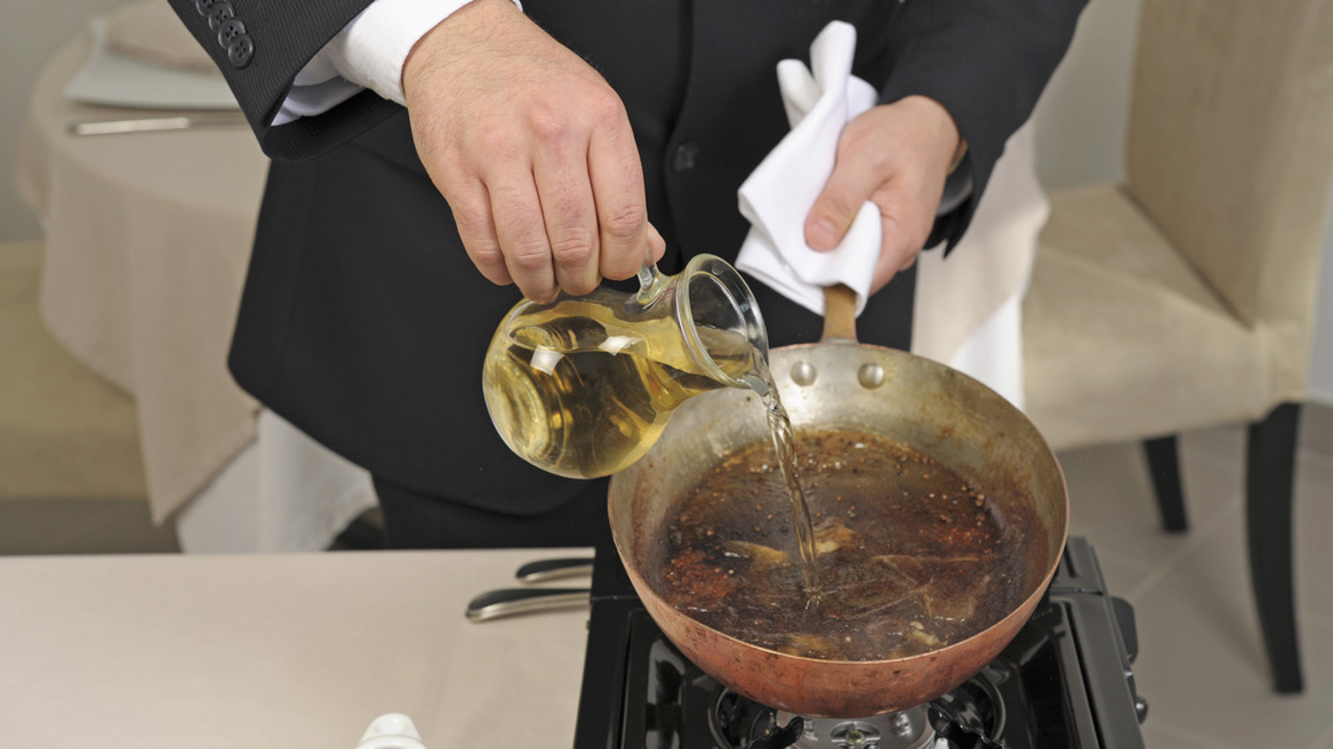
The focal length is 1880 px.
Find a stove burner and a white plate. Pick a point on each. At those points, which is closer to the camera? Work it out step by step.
Stove burner: at (975, 715), depth ≈ 99.1 cm
White plate: at (143, 81), depth ≈ 212.3 cm
Depths: 99.1 < 212.3
Closer to the camera: stove burner
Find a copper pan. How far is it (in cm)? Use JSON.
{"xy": [869, 408], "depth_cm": 111.7}
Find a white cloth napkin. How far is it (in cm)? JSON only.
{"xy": [808, 179], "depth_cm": 123.3}
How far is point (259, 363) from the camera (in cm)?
143.9
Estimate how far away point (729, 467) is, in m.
1.092
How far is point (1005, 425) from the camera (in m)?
1.050
